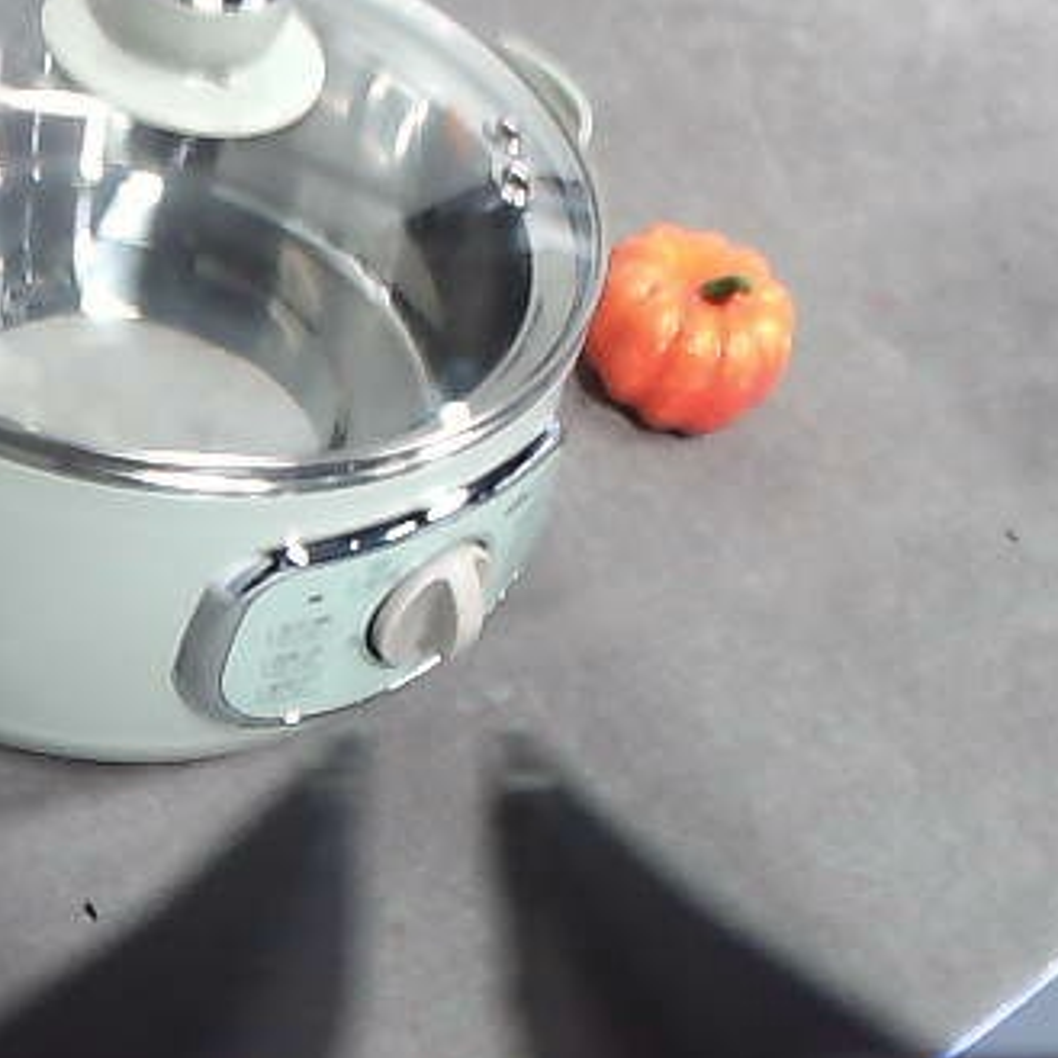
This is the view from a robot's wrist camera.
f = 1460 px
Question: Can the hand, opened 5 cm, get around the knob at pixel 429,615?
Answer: yes

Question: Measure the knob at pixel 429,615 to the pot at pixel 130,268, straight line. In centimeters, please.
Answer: 20.4

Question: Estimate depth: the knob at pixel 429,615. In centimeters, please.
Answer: 37.5

